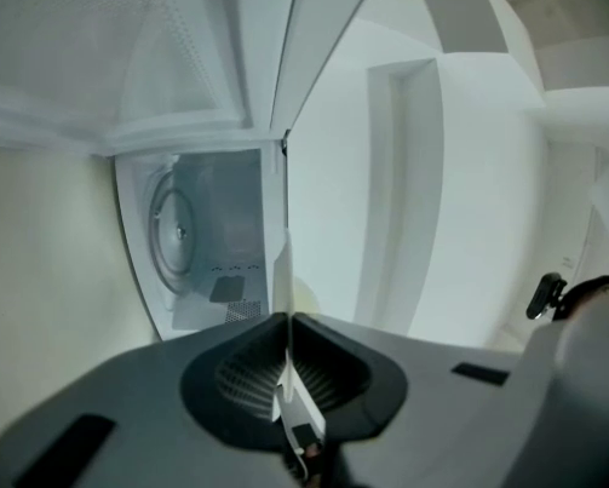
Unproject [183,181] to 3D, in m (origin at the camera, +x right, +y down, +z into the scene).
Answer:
(-0.259, -0.131, 0.328)

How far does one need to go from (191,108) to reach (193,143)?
5.9 centimetres

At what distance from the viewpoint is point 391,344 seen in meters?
0.065

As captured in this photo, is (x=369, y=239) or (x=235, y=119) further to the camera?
(x=369, y=239)

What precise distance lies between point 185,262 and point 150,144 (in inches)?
10.12

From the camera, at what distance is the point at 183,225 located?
0.336 m

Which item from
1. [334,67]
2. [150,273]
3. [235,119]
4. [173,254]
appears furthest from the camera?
[334,67]

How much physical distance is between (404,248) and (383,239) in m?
0.089

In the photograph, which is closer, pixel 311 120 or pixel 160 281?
pixel 160 281

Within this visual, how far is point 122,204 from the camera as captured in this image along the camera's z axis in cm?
18.3

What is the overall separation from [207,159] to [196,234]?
0.189 metres

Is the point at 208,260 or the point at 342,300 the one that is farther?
the point at 342,300

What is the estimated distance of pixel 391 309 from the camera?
0.716m

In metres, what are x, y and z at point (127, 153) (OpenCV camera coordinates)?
(-0.223, -0.109, 0.154)

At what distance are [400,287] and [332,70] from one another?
78.1cm

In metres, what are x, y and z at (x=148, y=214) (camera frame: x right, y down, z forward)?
(-0.228, -0.037, 0.212)

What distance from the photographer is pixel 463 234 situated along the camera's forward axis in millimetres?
526

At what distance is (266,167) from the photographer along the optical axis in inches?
8.21

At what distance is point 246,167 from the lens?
413mm

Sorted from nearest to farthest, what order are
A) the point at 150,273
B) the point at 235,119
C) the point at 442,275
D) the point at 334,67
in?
the point at 235,119 → the point at 150,273 → the point at 334,67 → the point at 442,275

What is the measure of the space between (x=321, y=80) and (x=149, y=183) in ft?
1.722

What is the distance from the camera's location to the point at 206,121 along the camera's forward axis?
13.3 cm

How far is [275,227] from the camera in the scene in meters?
0.236
